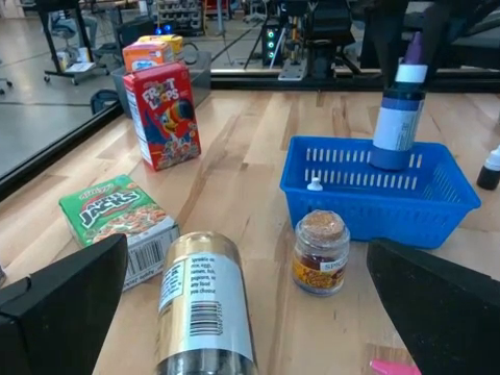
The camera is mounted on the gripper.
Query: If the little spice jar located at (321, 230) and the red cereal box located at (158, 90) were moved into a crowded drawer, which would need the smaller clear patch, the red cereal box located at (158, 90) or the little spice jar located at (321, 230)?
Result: the little spice jar
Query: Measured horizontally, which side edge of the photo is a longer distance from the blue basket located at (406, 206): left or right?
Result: left
